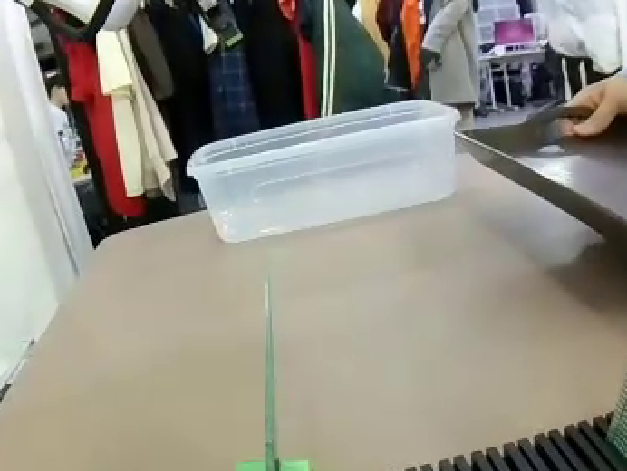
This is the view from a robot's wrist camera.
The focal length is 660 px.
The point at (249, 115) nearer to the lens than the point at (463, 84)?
Yes
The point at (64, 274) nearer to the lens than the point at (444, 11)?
Yes
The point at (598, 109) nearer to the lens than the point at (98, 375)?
No
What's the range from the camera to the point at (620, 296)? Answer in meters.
0.45 metres
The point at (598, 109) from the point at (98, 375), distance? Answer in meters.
0.58 metres
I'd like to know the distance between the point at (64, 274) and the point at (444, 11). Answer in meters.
2.21 metres
